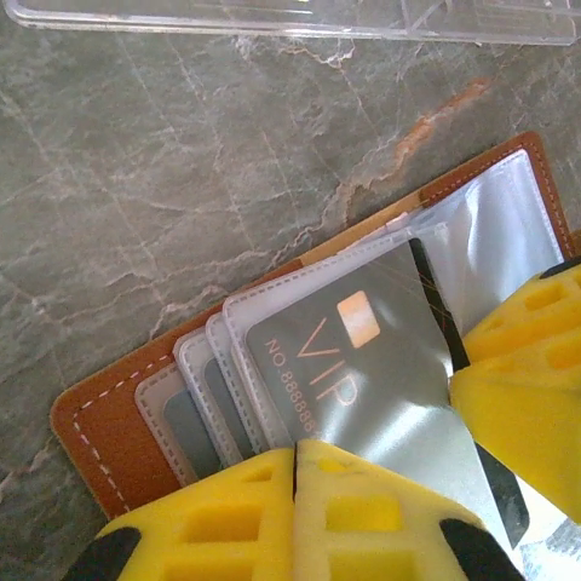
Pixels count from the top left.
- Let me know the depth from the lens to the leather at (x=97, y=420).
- 8 centimeters.
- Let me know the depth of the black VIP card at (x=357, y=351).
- 11 centimeters.
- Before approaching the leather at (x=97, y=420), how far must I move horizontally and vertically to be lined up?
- Left 4 centimeters, up 2 centimeters.
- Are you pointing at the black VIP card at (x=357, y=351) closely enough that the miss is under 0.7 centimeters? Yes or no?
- No.
